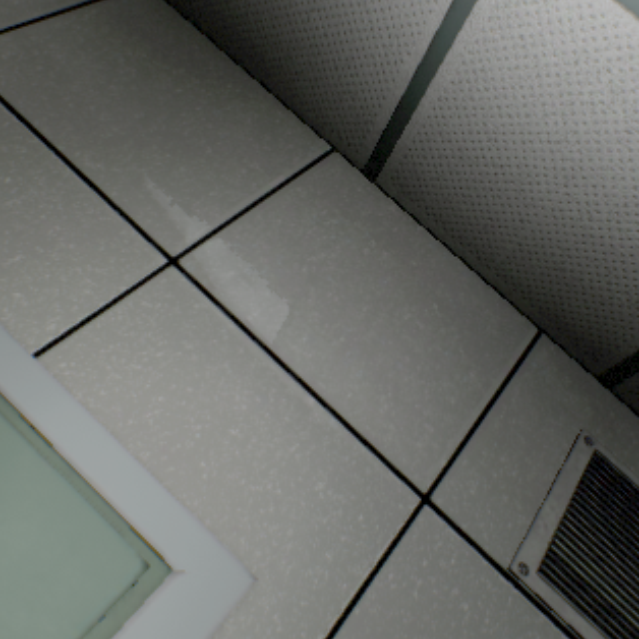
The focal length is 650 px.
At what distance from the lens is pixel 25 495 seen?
1.49 metres

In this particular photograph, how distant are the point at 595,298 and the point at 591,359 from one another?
0.82ft

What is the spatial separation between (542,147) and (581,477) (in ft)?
3.09

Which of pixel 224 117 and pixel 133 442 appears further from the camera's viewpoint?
pixel 224 117

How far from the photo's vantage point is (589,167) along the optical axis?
5.14 feet

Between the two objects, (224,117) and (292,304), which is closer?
(292,304)

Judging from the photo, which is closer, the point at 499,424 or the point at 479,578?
the point at 479,578

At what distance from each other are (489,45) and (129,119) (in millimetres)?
1103

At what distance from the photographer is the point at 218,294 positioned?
182 centimetres

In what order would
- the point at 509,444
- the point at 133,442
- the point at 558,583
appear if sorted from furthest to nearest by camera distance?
the point at 509,444 > the point at 558,583 > the point at 133,442

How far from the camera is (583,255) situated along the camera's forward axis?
1752 millimetres

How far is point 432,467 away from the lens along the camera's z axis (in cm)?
177

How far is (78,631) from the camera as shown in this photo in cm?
142

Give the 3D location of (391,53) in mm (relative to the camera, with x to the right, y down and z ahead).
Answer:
(207, -754, 1745)

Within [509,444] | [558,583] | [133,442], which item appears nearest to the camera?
[133,442]

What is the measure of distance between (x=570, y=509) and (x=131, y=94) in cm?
178

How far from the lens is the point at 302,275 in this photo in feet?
6.29

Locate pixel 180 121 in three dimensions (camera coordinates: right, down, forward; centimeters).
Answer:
(-43, -63, 204)

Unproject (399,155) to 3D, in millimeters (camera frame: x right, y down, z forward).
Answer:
(256, -518, 1970)

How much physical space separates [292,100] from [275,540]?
1346 mm

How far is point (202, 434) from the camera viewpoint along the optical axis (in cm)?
165

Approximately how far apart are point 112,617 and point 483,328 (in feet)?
3.97

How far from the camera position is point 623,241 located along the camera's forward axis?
1636mm
